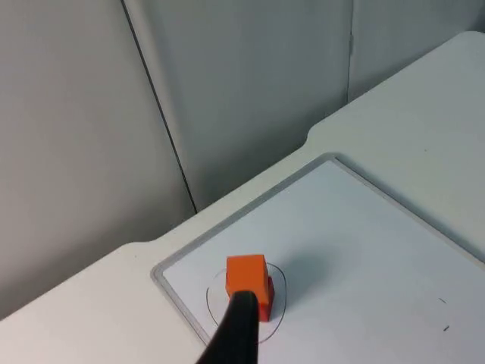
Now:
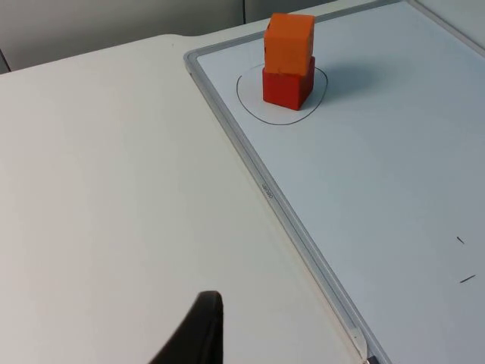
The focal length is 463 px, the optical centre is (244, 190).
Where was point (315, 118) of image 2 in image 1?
[285, 329]
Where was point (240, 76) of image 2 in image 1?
[208, 289]
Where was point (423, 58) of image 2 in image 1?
[362, 232]
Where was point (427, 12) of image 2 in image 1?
[354, 172]
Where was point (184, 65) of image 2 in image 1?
[153, 283]
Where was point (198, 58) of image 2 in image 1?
[164, 273]
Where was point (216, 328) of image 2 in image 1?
on the gripper
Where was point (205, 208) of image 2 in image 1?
out of view
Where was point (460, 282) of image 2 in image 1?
out of view
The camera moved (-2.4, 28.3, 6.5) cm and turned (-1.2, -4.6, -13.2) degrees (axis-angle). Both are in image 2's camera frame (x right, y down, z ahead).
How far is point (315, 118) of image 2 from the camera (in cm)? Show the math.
Same point in image 1: (285, 329)
Lens distortion: small
With the camera's turn undone = (285, 329) rotated by (1.2, 4.6, 13.2) degrees = (290, 330)
Disparity in y = 330 - 118 = 212 px
Pixels from centre = 330 - 190 = 140 px
Depth = (focal length * move down - pixels from centre * move ahead) / disparity = (463 * 28.3 - 140 * 6.5) / 212 = (13102.9 - 910) / 212 = 12192.9 / 212 = 57.5 cm
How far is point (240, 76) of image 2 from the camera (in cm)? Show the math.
Same point in image 1: (208, 289)
Lens distortion: small
With the camera's turn undone = (208, 289) rotated by (1.2, 4.6, 13.2) degrees = (225, 272)
Disparity in y = 272 - 76 = 196 px
Pixels from centre = 272 - 190 = 82 px
Depth = (focal length * move down - pixels from centre * move ahead) / disparity = (463 * 28.3 - 82 * 6.5) / 196 = (13102.9 - 533) / 196 = 12569.9 / 196 = 64.1 cm
